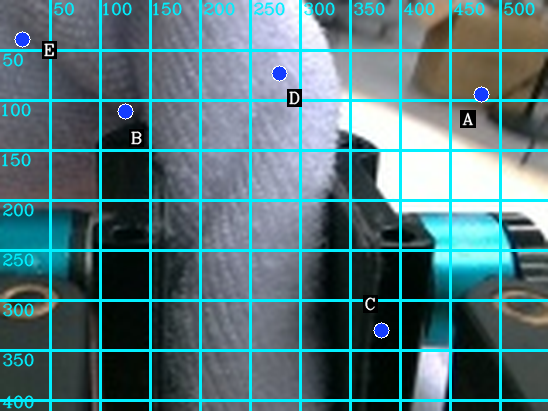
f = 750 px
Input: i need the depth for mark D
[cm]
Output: 9
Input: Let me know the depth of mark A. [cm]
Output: 305
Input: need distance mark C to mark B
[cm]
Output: 4
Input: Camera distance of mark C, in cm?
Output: 8
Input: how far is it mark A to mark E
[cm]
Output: 310
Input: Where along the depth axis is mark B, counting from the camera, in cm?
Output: 9
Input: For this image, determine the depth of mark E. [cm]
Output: 9
